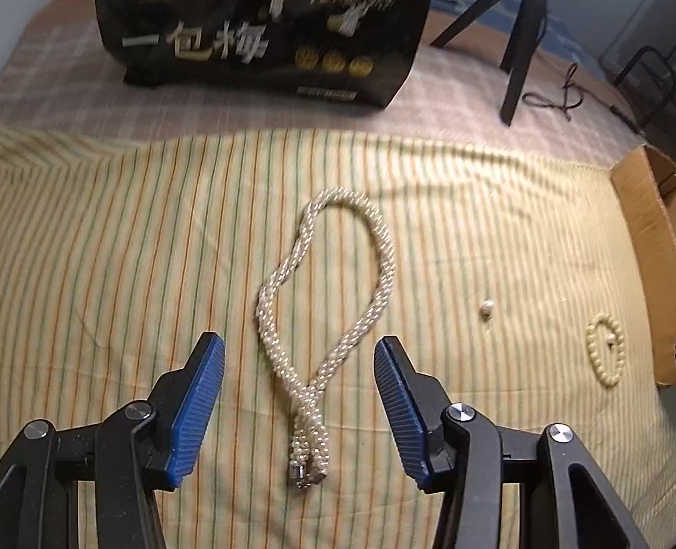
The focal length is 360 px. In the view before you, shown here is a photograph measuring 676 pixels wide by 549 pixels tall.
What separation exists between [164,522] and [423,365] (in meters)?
0.169

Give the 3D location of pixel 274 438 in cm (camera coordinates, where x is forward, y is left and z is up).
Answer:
(16.8, 3.0, -8.5)

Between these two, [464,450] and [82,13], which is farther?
[82,13]

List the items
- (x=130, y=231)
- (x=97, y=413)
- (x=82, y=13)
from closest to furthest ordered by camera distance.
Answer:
1. (x=97, y=413)
2. (x=130, y=231)
3. (x=82, y=13)

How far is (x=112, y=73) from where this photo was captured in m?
0.229

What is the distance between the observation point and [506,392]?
206mm

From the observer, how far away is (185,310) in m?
0.179

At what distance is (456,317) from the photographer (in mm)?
217

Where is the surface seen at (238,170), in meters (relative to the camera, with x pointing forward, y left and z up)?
(0.216, 0.063, 0.067)

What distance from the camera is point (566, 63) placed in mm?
442

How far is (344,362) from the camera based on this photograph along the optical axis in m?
0.192

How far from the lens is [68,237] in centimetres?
17.2

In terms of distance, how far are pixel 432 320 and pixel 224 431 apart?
13.4 centimetres

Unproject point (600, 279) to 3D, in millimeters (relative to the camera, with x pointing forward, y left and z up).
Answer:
(265, -243, -9)

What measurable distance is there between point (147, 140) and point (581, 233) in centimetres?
37.1

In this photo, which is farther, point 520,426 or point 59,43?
point 59,43

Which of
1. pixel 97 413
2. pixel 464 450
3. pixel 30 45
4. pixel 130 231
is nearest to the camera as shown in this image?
pixel 464 450

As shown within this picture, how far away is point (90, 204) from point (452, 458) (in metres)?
0.230

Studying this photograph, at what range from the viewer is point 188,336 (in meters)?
0.175

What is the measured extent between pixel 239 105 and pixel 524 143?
0.269 meters

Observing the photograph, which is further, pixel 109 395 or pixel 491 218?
pixel 491 218

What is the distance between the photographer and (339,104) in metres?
0.264

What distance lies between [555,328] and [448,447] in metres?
0.210
